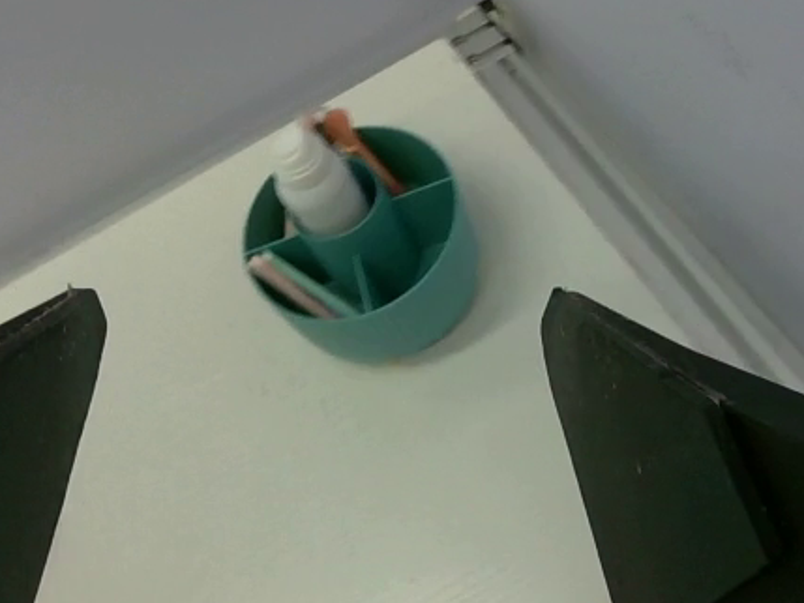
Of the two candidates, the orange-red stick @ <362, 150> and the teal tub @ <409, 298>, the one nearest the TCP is the teal tub.
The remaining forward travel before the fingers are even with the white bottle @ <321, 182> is 204 mm.
